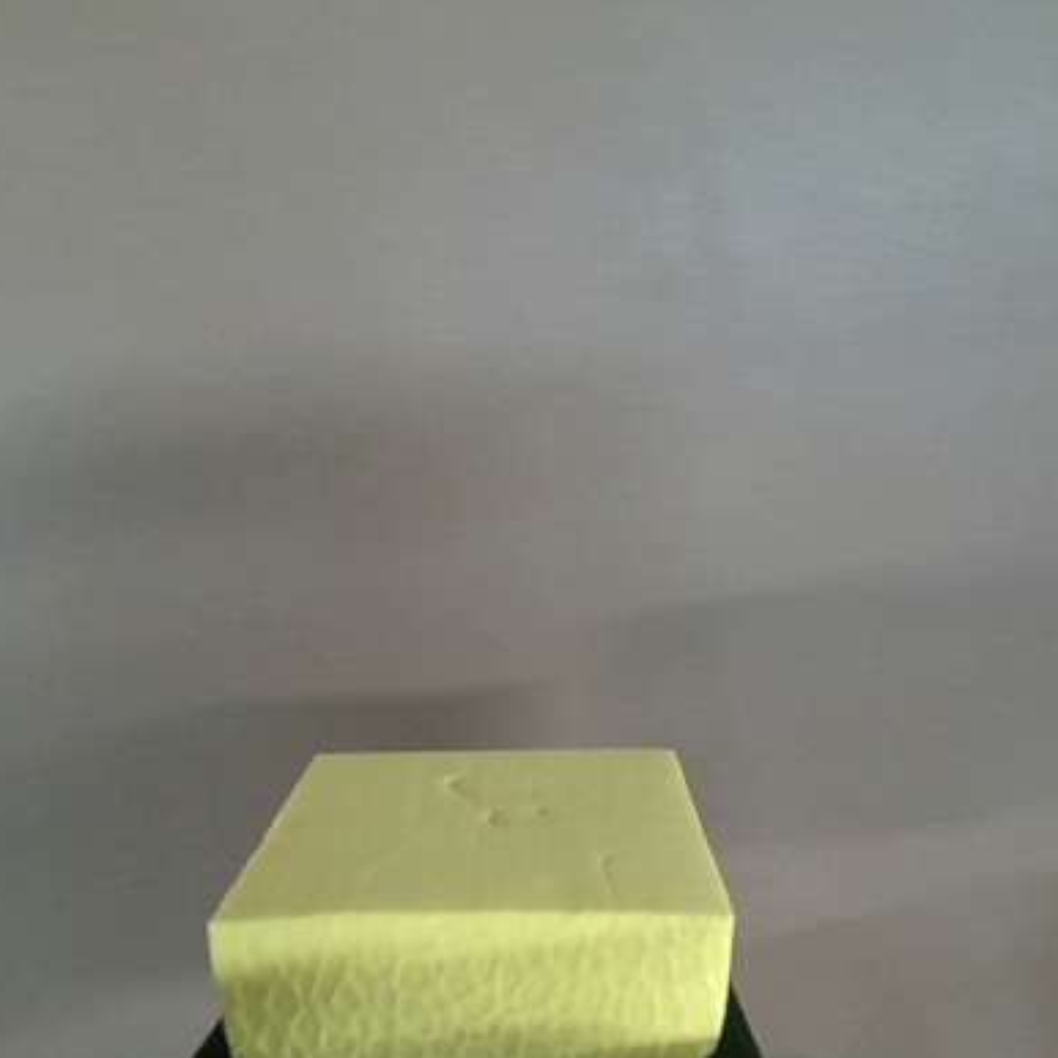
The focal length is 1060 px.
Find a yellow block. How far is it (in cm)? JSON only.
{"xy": [472, 949], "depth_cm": 11.8}
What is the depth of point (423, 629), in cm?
24.8
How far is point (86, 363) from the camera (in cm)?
22.8
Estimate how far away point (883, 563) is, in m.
0.250
